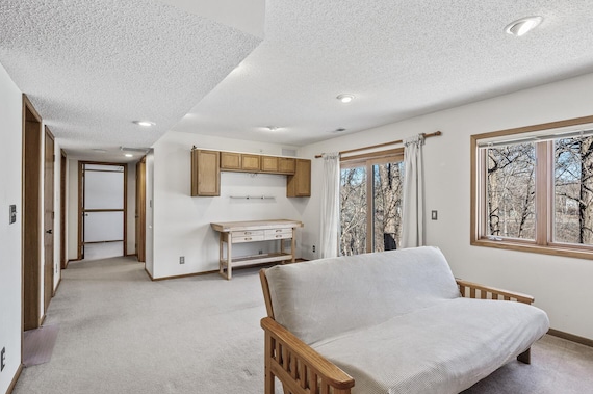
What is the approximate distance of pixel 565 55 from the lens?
235cm

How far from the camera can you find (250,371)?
7.51ft

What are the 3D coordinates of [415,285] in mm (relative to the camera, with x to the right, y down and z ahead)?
(962, 715, 2465)

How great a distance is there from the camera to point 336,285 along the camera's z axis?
6.82 feet

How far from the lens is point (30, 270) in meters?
3.04

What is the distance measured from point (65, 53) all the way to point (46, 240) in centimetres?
276

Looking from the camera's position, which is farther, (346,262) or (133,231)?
(133,231)

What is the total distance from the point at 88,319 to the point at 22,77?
8.04 feet

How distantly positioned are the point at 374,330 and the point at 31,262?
128 inches

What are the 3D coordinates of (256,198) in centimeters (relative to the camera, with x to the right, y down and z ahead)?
(-76, 2, 593)

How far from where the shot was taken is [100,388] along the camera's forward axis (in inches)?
82.2

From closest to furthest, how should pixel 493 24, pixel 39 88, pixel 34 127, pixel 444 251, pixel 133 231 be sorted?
pixel 493 24
pixel 39 88
pixel 34 127
pixel 444 251
pixel 133 231

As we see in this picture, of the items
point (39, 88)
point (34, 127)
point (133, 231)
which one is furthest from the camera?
point (133, 231)

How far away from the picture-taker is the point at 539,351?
8.33 feet

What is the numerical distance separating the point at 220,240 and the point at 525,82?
4587mm

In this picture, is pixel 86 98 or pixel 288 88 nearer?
pixel 86 98

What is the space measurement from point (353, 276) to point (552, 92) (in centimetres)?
262

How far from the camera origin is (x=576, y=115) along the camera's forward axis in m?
2.73

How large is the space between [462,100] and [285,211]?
12.5 ft

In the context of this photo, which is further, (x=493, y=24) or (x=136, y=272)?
(x=136, y=272)

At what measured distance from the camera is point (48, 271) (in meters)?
3.73

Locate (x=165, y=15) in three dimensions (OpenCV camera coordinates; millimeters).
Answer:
(-551, -769, 1335)

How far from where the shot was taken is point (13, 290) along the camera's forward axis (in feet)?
6.88
